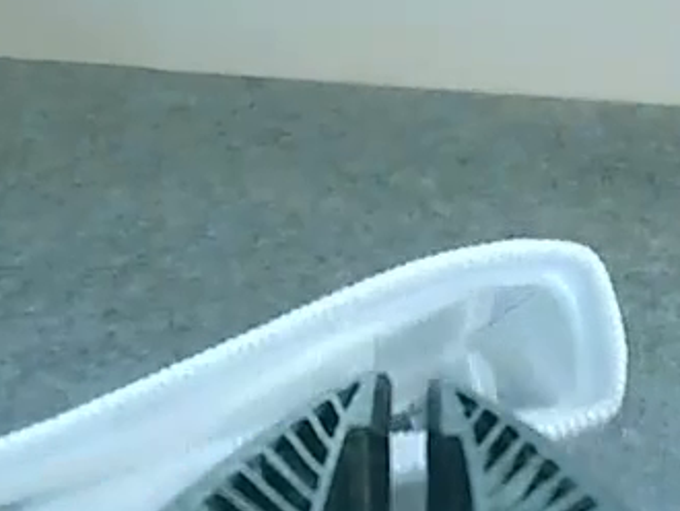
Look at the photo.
<question>For my depth test, please say which of the spot at pixel (670, 283) and the spot at pixel (522, 85) is the farther object.</question>
<answer>The spot at pixel (522, 85)</answer>
<question>For my depth test, please say which of the spot at pixel (79, 299) and the spot at pixel (458, 36) is the farther object.</question>
<answer>The spot at pixel (458, 36)</answer>
<question>For my depth test, please say which of the spot at pixel (238, 320) and the spot at pixel (489, 54) is the farther object.</question>
<answer>The spot at pixel (489, 54)</answer>
<question>How far away from the viewer does the spot at pixel (46, 417) sit? [centimetres] Roughly is fine.</question>
<answer>37 cm</answer>
<question>The spot at pixel (458, 36) to the spot at pixel (522, 85), how far? [centimetres] Roughly is fine.</question>
<answer>5 cm</answer>
